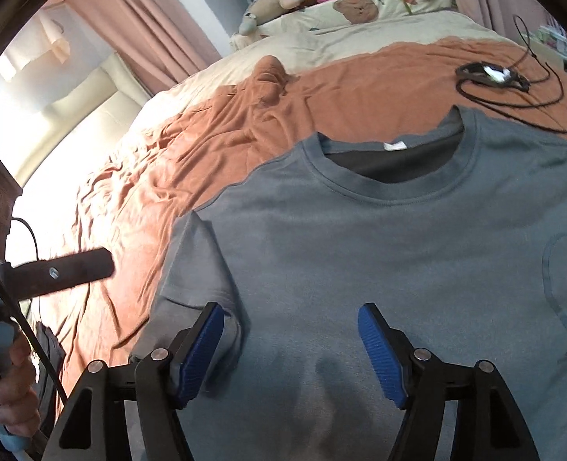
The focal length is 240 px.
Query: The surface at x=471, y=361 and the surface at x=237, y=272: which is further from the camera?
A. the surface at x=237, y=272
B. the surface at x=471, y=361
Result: A.
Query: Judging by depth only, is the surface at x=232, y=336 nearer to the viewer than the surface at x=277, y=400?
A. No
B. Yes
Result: A.
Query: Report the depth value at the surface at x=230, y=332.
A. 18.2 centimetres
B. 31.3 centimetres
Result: A.
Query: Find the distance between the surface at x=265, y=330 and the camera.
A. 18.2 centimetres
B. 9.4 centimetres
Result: A.
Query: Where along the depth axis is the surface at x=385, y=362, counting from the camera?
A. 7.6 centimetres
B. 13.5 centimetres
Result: A.
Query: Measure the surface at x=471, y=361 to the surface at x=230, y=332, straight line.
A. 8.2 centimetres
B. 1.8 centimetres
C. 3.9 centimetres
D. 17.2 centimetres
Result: D.
